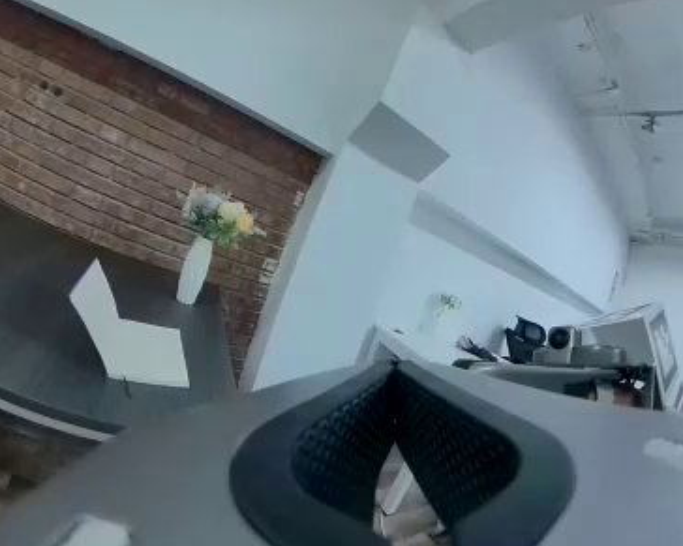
The camera's distance to the point at x=597, y=196 comes out to 2.41 m.
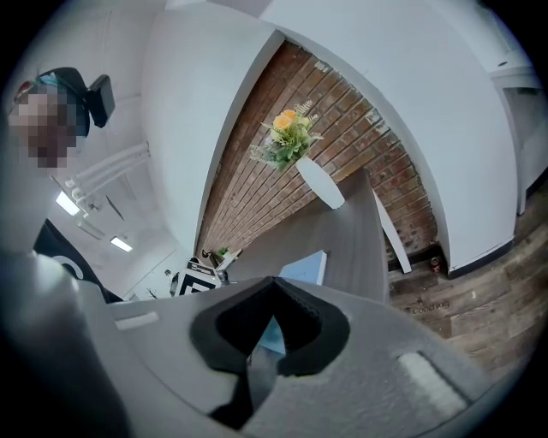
The camera's distance to the point at x=171, y=257 comes out to 3.62 m.
